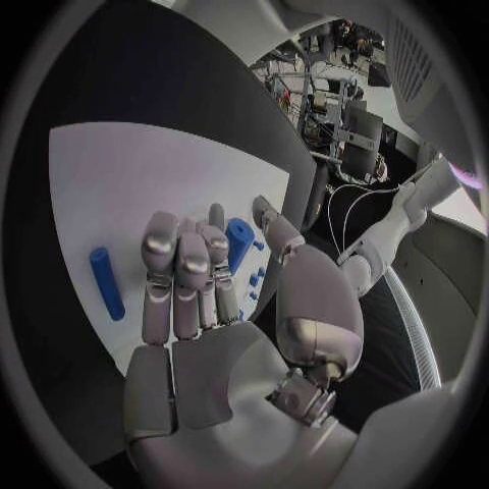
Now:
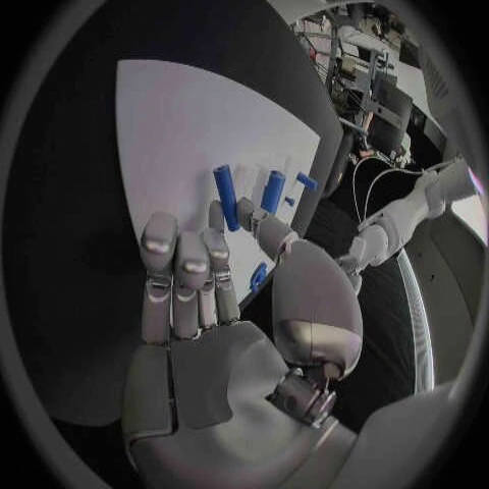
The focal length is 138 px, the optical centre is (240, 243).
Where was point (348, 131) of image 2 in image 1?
[323, 163]
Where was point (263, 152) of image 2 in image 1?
[219, 199]
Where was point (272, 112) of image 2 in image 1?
[227, 155]
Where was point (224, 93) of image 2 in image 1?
[164, 141]
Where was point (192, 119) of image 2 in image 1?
[127, 175]
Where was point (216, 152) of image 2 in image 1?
[159, 207]
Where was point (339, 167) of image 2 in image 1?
[317, 199]
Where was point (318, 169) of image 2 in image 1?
[292, 206]
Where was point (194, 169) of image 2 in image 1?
[135, 228]
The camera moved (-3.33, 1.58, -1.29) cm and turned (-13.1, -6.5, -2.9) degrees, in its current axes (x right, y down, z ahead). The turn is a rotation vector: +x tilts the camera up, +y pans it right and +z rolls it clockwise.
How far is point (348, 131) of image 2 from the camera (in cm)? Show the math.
Match in image 1: (323, 163)
Lens distortion: too large to triangulate
Depth ≈ 89.8 cm
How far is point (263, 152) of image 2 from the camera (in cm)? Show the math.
Match in image 1: (219, 199)
Lens distortion: too large to triangulate
Depth ≈ 15.9 cm
